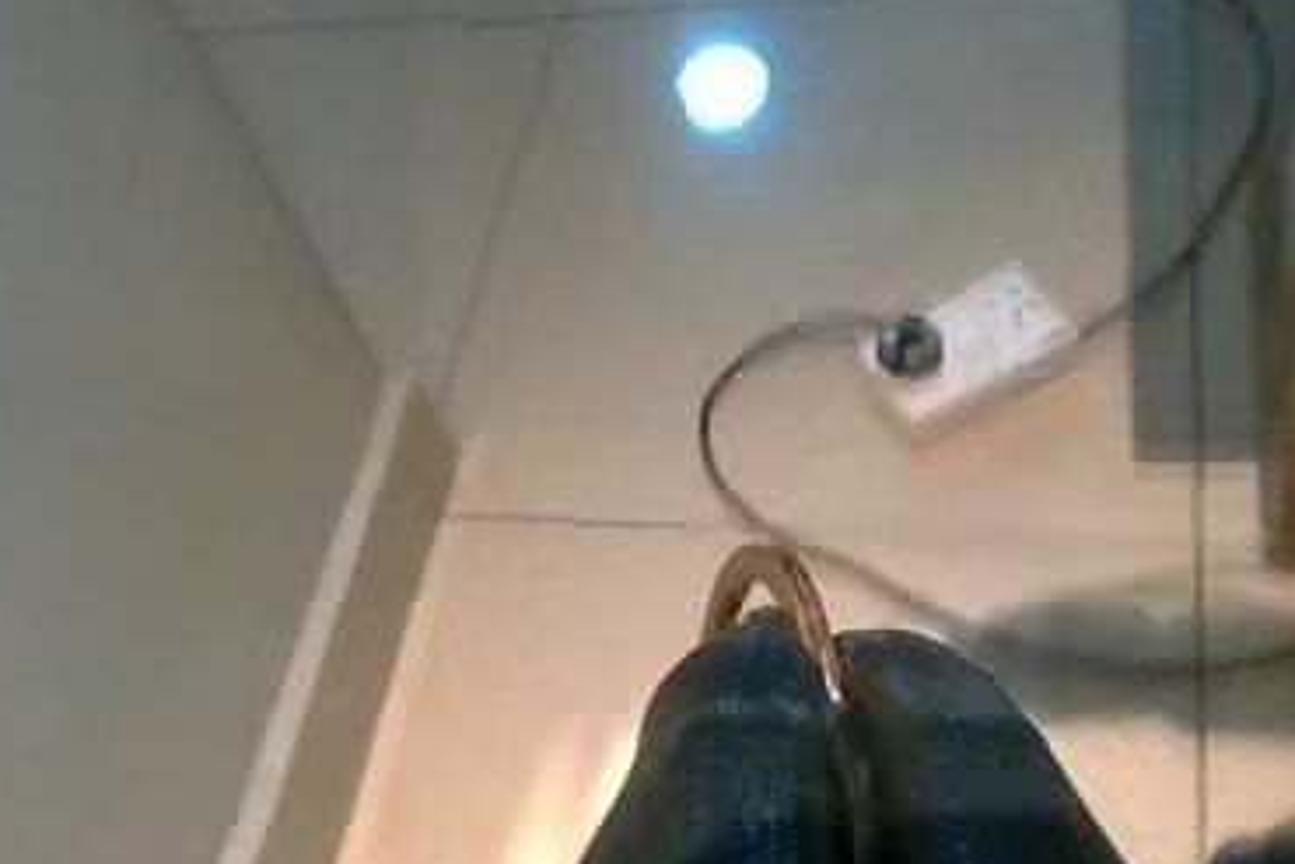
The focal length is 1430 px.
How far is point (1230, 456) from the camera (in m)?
0.915
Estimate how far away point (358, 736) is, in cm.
90.9
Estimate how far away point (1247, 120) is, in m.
1.029
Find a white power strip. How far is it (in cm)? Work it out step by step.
Pixel: (1002, 327)
Endpoints: (884, 397), (1053, 305)
Apparent size = √((1053 - 884)² + (397 - 305)²) = 192 px
Real size ≈ 13.0 cm
Distance from the camera = focal length · real size / apparent size = 1430 · 13.0 / 192 = 96.8 cm
